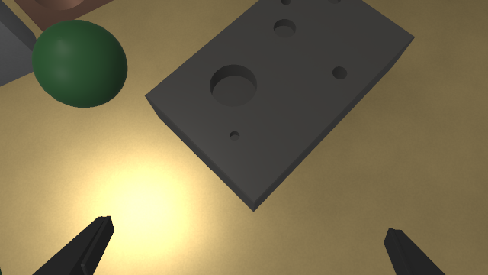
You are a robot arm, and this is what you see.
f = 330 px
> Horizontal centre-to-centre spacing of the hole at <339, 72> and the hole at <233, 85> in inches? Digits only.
1.8
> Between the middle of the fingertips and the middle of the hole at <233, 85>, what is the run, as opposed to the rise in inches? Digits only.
2.5
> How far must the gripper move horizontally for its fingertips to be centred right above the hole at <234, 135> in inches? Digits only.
1.5
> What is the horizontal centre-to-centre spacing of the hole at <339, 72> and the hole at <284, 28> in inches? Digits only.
1.3
